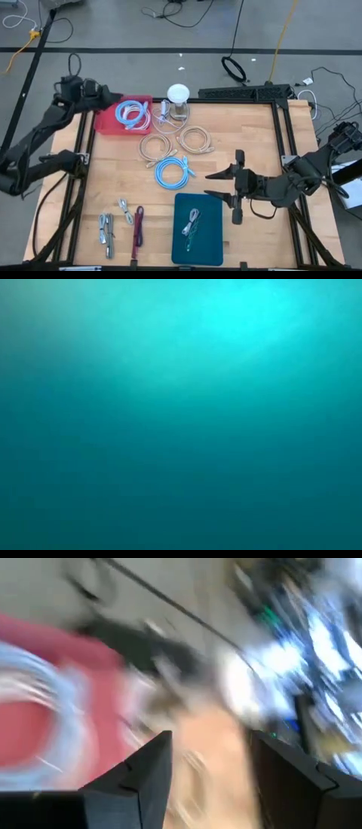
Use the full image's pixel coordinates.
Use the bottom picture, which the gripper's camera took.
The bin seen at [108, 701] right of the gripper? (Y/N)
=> N
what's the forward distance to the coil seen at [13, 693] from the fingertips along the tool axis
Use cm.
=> 11.5
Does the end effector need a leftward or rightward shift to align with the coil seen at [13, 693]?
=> left
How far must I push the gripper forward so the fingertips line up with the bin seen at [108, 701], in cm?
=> 17.5
